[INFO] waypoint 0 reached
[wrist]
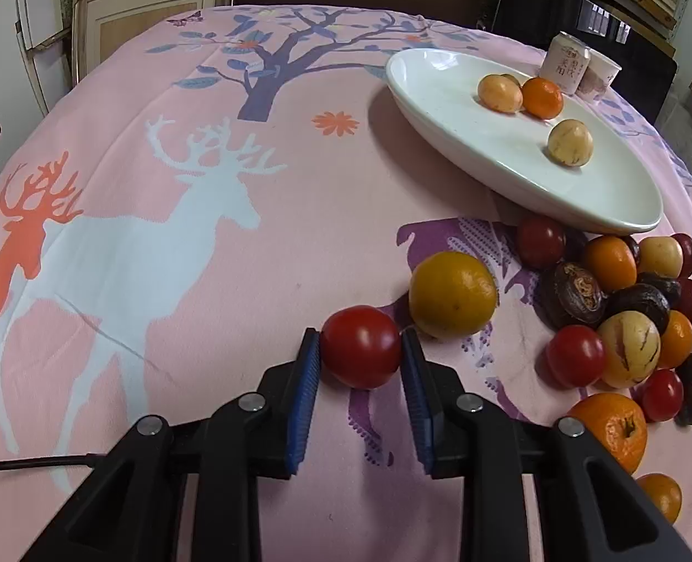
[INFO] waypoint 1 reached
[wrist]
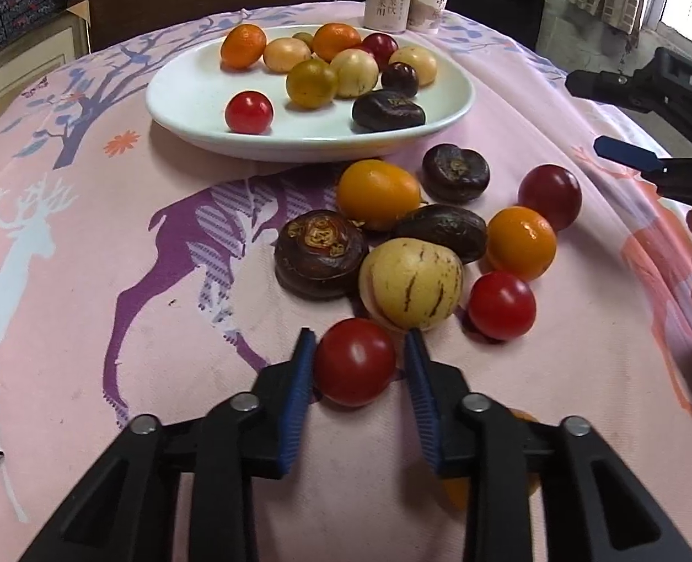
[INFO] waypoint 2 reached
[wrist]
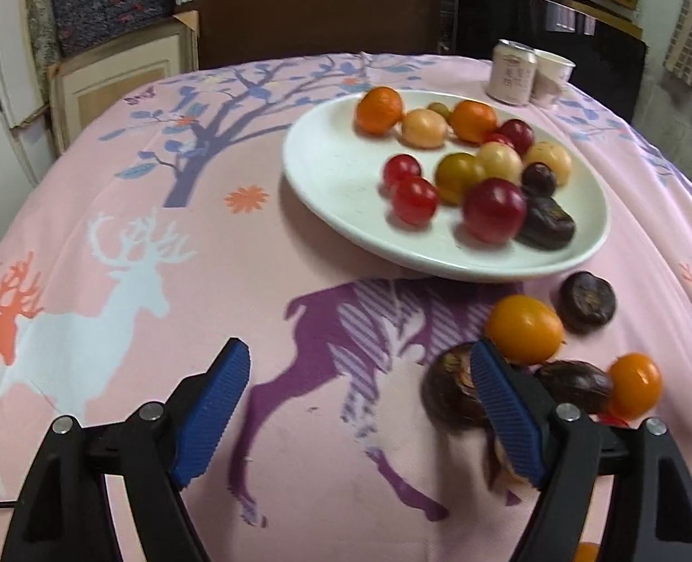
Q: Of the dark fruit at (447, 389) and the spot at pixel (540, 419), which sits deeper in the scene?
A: dark fruit at (447, 389)
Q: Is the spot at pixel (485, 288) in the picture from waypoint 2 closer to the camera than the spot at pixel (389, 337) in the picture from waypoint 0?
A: No
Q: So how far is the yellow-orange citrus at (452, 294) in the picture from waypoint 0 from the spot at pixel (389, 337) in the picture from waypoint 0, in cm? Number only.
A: 3.0
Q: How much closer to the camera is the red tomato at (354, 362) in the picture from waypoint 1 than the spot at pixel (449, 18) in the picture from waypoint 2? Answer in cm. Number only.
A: 75.3
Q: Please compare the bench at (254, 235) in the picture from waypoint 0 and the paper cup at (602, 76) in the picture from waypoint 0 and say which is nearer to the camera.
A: bench
